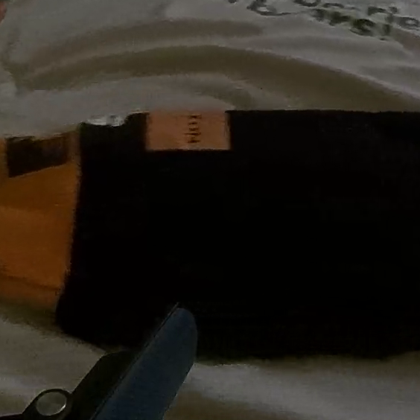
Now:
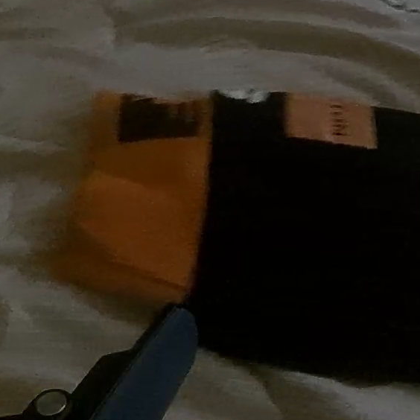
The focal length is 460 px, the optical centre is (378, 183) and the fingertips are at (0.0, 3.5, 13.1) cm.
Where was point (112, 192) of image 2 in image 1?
[4, 220]
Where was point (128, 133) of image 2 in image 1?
[15, 169]
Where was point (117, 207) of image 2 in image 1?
[8, 231]
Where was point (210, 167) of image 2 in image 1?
[80, 188]
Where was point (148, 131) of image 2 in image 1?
[30, 165]
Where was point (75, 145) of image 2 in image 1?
out of view
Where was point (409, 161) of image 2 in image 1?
[267, 156]
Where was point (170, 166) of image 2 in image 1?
[49, 191]
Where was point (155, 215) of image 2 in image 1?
[38, 234]
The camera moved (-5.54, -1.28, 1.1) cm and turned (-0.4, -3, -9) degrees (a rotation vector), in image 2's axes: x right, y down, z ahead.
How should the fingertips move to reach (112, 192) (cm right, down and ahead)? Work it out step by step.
In image 1: (4, 220)
Lens distortion: too large to triangulate
Depth by eye: about 14.0 cm
Right of the camera: about -9.2 cm
Down from the camera: about 0.3 cm
From the fingertips = (right, down, depth) - fingertips = (-9.2, 0.3, 14.0) - (0.0, 3.5, 13.1) = (-9.2, -3.2, 0.9) cm
Between the fingers? no
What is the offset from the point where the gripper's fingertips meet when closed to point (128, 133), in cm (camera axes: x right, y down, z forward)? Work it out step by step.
In image 1: (15, 169)
Lens distortion: too large to triangulate
Depth by eye: about 15.4 cm
Right of the camera: about -9.4 cm
Down from the camera: about -1.9 cm
From the fingertips = (right, down, depth) - fingertips = (-9.4, -1.9, 15.4) - (0.0, 3.5, 13.1) = (-9.4, -5.4, 2.3) cm
Between the fingers? no
